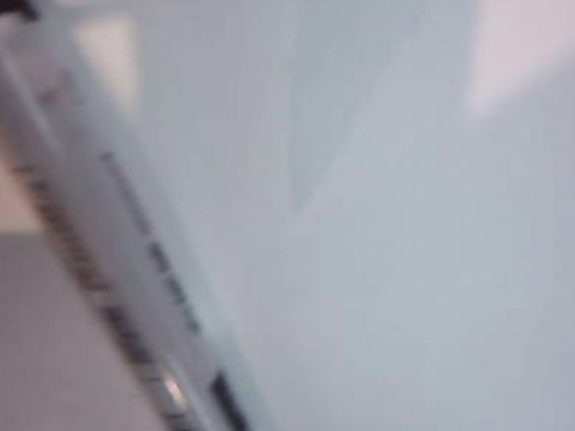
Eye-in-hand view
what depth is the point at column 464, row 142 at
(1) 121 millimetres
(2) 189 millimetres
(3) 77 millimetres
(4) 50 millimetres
1
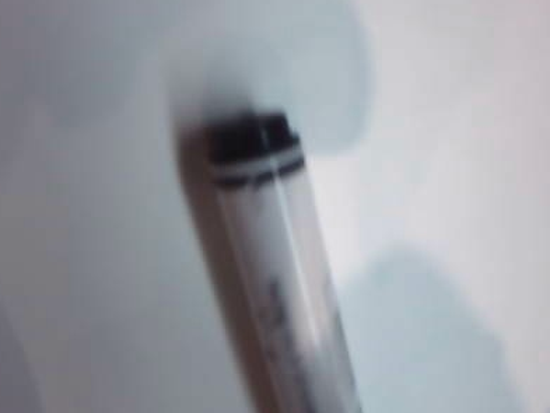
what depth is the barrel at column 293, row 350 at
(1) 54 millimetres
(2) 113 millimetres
2
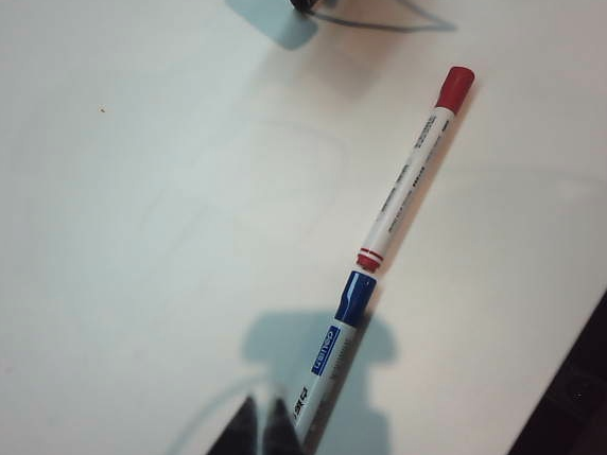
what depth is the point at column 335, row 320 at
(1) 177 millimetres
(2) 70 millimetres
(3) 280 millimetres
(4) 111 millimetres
3
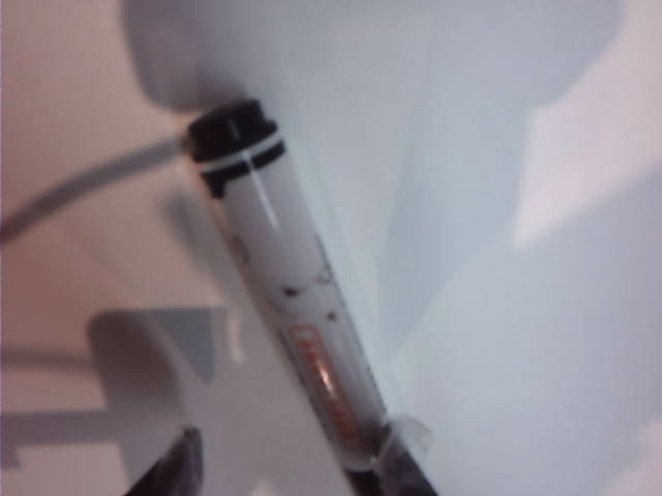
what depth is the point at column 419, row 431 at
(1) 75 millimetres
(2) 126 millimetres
2
